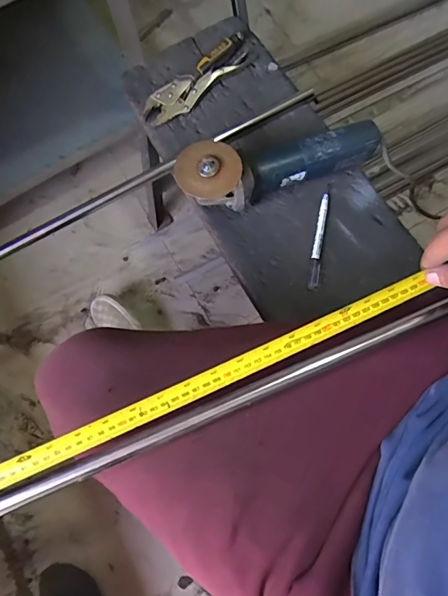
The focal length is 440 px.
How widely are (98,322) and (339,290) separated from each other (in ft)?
1.87

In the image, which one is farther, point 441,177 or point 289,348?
point 441,177

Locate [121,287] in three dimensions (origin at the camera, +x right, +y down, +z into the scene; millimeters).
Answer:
(-250, -27, 1071)

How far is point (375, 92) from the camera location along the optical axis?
1.15 metres

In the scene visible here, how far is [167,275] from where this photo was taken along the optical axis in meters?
1.06

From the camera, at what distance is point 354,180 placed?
0.67m

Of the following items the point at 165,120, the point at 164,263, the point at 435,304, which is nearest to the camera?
the point at 435,304

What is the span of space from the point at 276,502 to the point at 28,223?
3.235 ft

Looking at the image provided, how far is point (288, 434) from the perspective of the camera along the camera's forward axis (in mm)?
395

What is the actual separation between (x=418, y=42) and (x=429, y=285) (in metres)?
1.03

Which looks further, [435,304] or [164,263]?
[164,263]

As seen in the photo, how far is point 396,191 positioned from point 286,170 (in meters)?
0.55

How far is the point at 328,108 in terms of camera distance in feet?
3.79

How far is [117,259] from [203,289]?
0.23 metres

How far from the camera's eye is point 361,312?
1.304 feet

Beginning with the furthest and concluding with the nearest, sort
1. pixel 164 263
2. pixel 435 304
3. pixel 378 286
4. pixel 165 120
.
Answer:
pixel 164 263, pixel 165 120, pixel 378 286, pixel 435 304

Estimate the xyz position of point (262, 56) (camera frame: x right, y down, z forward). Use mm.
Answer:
(65, -404, 734)

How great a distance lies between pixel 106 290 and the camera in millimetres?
1066

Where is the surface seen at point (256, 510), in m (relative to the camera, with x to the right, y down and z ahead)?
(0.028, 0.181, 0.373)

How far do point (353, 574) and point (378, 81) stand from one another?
3.872 ft

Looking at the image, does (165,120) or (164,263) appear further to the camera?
(164,263)

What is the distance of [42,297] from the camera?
104.3cm

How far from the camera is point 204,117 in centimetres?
71.4
